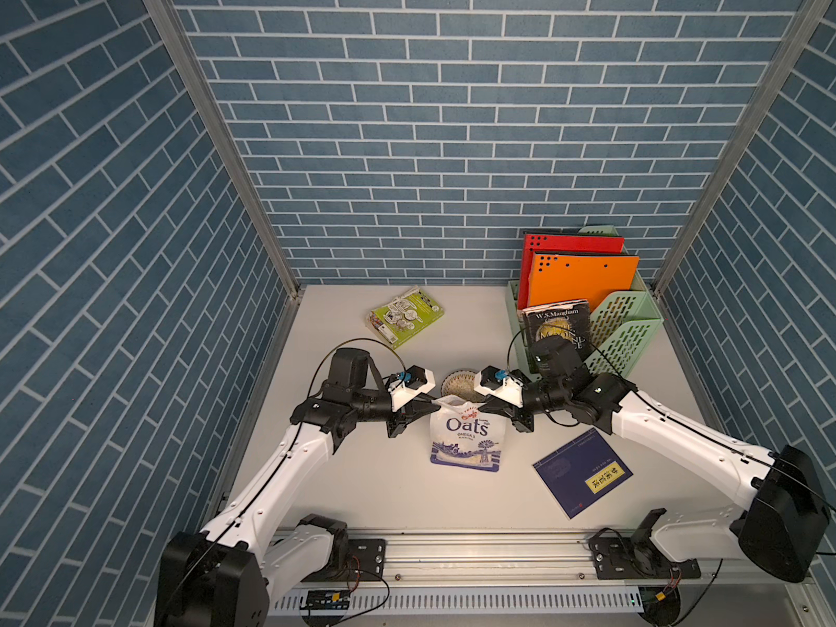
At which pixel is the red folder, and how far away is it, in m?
(533, 244), 0.936 m
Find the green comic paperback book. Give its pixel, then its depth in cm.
(395, 321), 110.6 cm
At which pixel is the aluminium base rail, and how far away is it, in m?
(419, 561), 0.764 m
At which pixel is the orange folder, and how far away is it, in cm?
(553, 278), 90.4 cm
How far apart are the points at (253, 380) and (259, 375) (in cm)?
2.4
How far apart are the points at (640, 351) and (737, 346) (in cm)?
26.3
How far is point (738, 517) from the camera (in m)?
0.504
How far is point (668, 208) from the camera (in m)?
1.059
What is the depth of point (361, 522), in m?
0.793
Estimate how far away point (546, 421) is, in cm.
70.9
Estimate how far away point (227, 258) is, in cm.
92.9
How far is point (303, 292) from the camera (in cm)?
123.3
